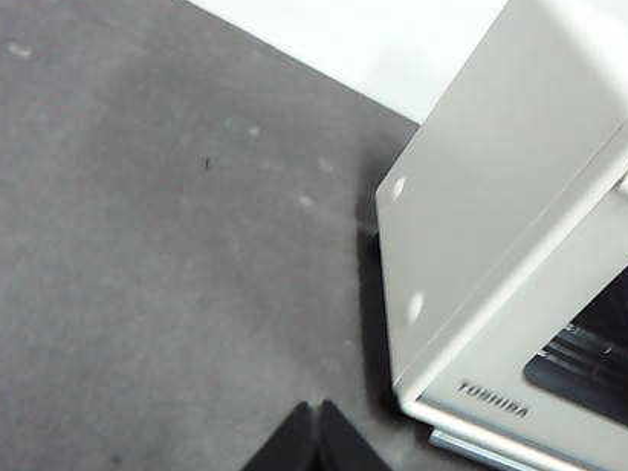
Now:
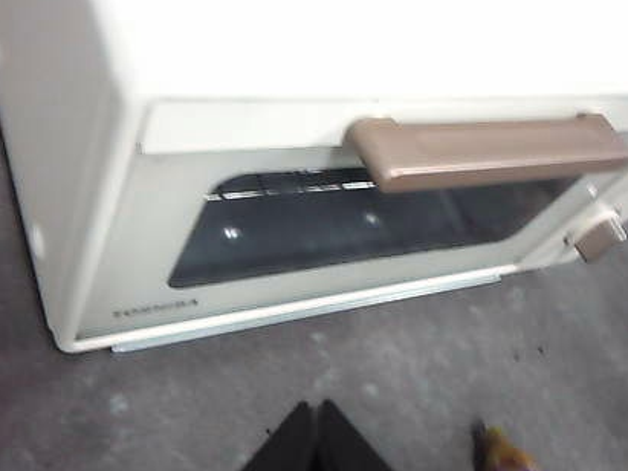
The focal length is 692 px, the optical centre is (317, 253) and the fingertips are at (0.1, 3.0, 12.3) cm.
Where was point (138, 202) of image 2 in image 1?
[576, 245]
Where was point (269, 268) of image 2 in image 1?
[608, 406]
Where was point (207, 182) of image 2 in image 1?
out of view
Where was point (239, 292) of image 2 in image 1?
[563, 424]
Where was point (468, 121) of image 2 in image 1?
out of view
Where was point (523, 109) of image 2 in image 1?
out of view
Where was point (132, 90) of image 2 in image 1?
out of view
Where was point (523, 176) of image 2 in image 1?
out of view
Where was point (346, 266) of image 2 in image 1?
out of view
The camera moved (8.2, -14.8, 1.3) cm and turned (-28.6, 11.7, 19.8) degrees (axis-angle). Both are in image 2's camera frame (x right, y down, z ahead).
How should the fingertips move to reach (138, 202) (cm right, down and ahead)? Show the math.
Same point in image 1: (576, 245)
Lens distortion: small
Corrected for the turn = (576, 245) rotated by (28.6, -11.7, -19.8) degrees = (370, -196)
Disparity in y = -196 − 202 = -398 px
Pixels from centre = -196 − 253 = -449 px
Depth = (focal length × move down − pixels from centre × move ahead) ÷ disparity = (692 × (-14.8) − (-449) × 1.3) ÷ (-398) = (-10241.6 − (-583.7)) ÷ (-398) = -9657.9 ÷ (-398) = 24.3 cm
Right of the camera = (x − centre x) × depth ÷ focal length = (138 − 317) × 24.3 ÷ 692 = -6.3 cm
Down from the camera = (y − centre y) × depth ÷ focal length = (202 − 253) × 24.3 ÷ 692 = -1.8 cm
From the fingertips = (right, down, depth) − fingertips = (-6.3, -1.8, 24.3) − (0.1, 3.0, 12.3) = (-6.4, -4.8, 12.0) cm
If I closed now, would that point be between the fingertips? no
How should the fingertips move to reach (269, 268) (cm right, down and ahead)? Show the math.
Same point in image 1: (608, 406)
Lens distortion: small
Corrected for the turn = (608, 406) rotated by (28.6, -11.7, -19.8) degrees = (436, -24)
Disparity in y = -24 − 268 = -292 px
Pixels from centre = -24 − 253 = -277 px
Depth = (focal length × move down − pixels from centre × move ahead) ÷ disparity = (692 × (-14.8) − (-277) × 1.3) ÷ (-292) = (-10241.6 − (-360.1)) ÷ (-292) = -9881.5 ÷ (-292) = 33.8 cm
Right of the camera = (x − centre x) × depth ÷ focal length = (269 − 317) × 33.8 ÷ 692 = -2.3 cm
Down from the camera = (y − centre y) × depth ÷ focal length = (268 − 253) × 33.8 ÷ 692 = 0.7 cm
From the fingertips = (right, down, depth) − fingertips = (-2.3, 0.7, 33.8) − (0.1, 3.0, 12.3) = (-2.4, -2.3, 21.5) cm
If I closed now, would that point be between the fingertips? no
